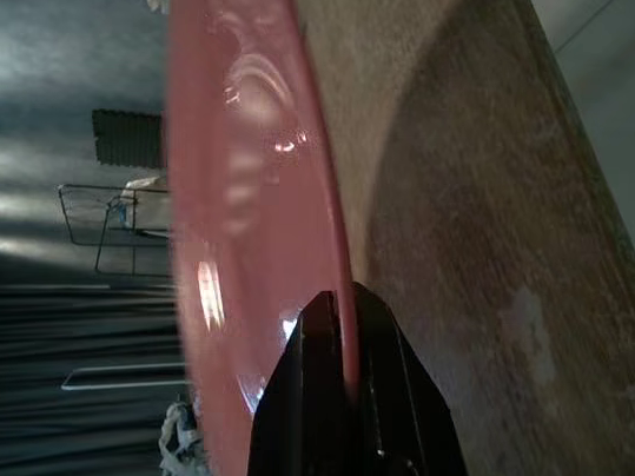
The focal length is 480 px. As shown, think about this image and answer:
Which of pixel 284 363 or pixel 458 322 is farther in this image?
pixel 458 322

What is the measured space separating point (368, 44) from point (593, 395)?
219 mm

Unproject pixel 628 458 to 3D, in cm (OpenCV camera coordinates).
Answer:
(8.2, 5.8, 13.2)

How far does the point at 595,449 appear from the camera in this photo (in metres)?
0.14

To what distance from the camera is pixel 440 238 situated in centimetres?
21.4

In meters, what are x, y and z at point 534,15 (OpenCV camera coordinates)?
(0.075, -0.078, 0.174)

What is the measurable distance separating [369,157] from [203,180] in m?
0.10

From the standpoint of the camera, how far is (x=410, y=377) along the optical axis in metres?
0.08

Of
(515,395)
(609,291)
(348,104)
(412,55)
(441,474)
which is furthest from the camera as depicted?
(348,104)

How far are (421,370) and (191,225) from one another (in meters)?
0.17

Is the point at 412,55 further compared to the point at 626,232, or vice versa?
the point at 412,55

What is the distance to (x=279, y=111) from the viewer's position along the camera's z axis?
0.493ft

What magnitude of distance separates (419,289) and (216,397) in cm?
10.4

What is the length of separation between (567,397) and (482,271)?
2.09 inches

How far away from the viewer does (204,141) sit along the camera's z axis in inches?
8.09

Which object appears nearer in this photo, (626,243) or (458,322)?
(626,243)

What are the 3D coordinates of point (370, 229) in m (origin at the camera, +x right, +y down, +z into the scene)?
(0.029, -0.005, 0.274)

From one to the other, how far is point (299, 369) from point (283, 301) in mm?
89

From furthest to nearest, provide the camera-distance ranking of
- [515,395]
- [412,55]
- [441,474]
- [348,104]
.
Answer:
[348,104], [412,55], [515,395], [441,474]

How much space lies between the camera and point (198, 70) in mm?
192

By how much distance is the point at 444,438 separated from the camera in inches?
2.74

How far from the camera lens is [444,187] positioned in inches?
8.31

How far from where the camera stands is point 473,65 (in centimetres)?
19.7
